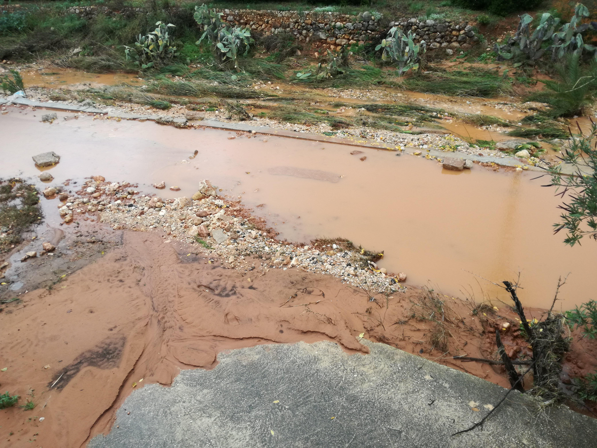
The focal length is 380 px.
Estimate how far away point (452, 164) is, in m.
6.023
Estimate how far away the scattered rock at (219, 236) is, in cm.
471.5
